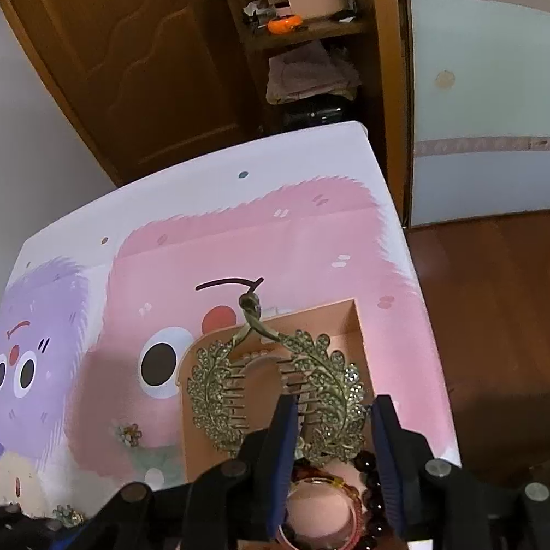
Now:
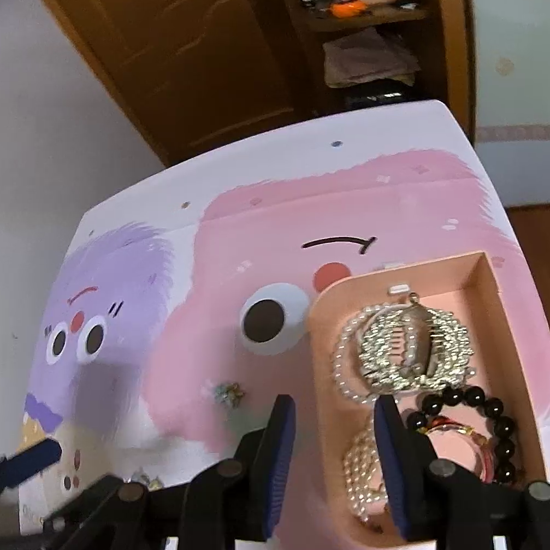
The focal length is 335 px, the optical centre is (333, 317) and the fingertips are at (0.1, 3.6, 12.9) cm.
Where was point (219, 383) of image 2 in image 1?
[121, 423]
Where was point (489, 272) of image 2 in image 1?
[357, 321]
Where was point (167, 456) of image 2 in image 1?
[85, 489]
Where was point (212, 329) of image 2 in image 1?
[117, 370]
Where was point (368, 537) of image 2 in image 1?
out of view
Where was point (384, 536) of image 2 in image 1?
out of view
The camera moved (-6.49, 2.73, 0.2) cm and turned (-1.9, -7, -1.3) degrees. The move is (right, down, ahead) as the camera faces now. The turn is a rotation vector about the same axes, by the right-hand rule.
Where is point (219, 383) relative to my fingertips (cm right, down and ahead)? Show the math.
Match in image 1: (121, 423)
Lens distortion: too large to triangulate
Depth by eye ≈ 27.6 cm
Right of the camera ≈ -9.9 cm
Down from the camera ≈ 5.8 cm
From the fingertips = (right, down, depth) - fingertips = (-9.9, 5.8, 27.6) - (0.1, 3.6, 12.9) = (-10.0, 2.2, 14.7) cm
Would the fingertips close on that exact spot? no
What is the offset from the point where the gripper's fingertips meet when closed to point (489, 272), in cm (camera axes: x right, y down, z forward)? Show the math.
Match in image 1: (357, 321)
Lens distortion: too large to triangulate
Depth by eye ≈ 21.1 cm
Right of the camera ≈ 10.7 cm
Down from the camera ≈ -3.1 cm
From the fingertips = (right, down, depth) - fingertips = (10.7, -3.1, 21.1) - (0.1, 3.6, 12.9) = (10.6, -6.7, 8.2) cm
Would the fingertips close on that exact spot? no
